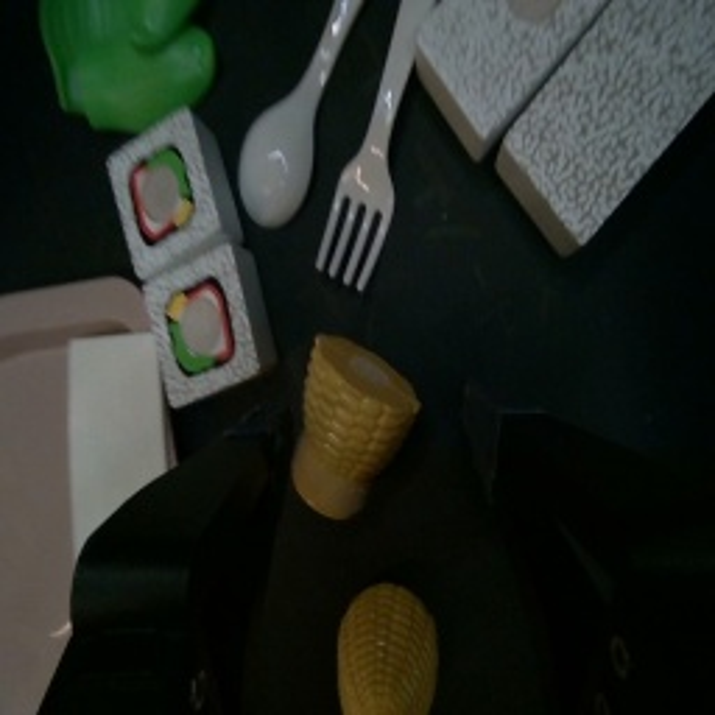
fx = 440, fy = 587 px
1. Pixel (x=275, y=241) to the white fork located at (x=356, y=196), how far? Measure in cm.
3.2 cm.
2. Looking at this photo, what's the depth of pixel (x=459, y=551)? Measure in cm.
14.9 cm.
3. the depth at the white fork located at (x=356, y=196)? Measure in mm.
148 mm.
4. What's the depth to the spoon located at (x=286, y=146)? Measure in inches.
5.8 in.
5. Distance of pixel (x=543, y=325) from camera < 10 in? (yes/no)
Yes.
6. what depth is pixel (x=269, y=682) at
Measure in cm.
16.2 cm.
